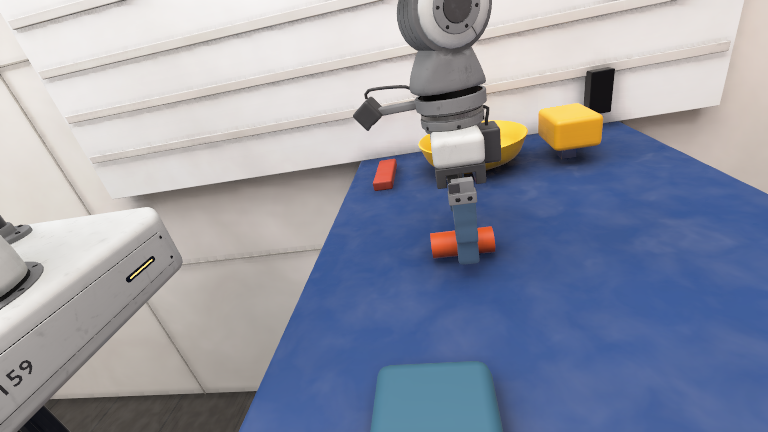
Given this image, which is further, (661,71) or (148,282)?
(661,71)

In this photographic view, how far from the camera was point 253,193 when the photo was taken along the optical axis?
934 millimetres

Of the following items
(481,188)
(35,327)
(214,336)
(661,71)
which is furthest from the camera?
(214,336)

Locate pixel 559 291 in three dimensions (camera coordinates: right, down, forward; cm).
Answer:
(16.6, 7.2, 33.4)

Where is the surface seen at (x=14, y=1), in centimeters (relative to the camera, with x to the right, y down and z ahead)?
(-75.4, -43.7, 71.8)

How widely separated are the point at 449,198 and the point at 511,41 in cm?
49.6

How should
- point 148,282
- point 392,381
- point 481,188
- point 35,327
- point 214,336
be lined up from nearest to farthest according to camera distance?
point 392,381
point 35,327
point 148,282
point 481,188
point 214,336

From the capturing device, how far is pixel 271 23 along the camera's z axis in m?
0.687

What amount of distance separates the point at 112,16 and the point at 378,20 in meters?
0.542

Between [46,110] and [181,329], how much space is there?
75.1 centimetres

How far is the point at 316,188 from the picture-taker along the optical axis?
90.9cm

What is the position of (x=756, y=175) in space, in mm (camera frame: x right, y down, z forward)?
(833, -91, 788)

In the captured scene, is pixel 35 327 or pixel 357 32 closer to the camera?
pixel 35 327

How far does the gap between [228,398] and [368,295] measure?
1.268m

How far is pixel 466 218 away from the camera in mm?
337

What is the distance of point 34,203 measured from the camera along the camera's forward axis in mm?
1020

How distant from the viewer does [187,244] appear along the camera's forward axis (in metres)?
1.037

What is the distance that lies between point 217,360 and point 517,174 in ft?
4.035

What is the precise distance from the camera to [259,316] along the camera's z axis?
1.150 m

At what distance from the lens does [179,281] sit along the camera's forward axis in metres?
1.110

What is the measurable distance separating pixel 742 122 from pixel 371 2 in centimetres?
80.6

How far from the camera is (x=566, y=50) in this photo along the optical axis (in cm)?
66.5

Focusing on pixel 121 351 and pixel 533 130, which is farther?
pixel 121 351
